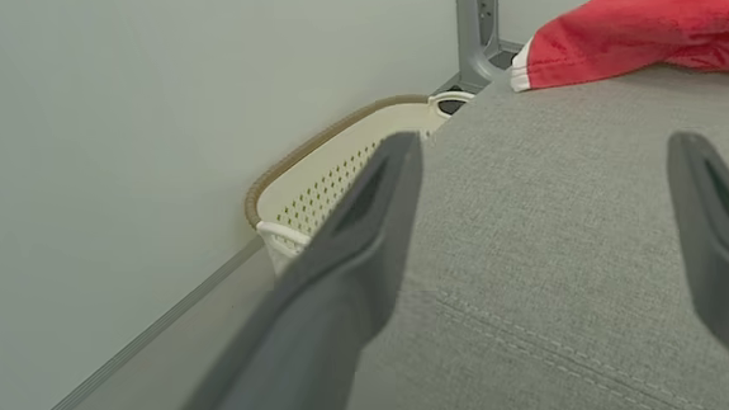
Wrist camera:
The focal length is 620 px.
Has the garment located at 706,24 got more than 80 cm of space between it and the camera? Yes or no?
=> No
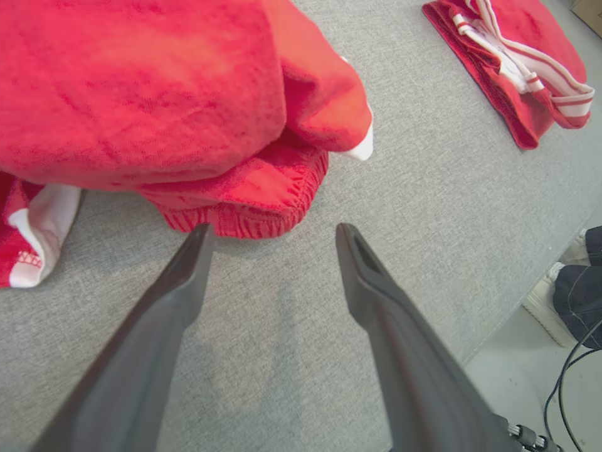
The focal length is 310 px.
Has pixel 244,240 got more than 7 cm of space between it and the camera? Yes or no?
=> Yes
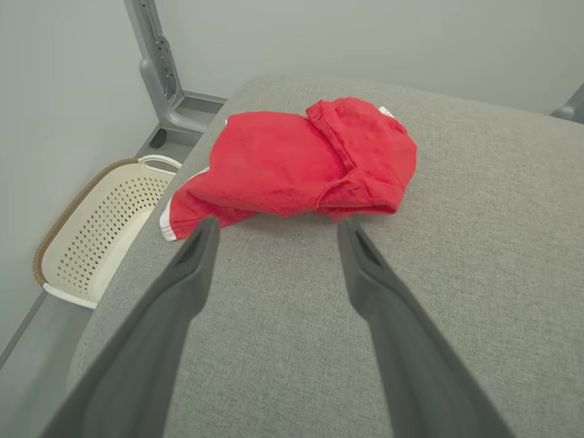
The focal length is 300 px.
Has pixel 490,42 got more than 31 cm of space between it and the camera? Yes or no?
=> Yes
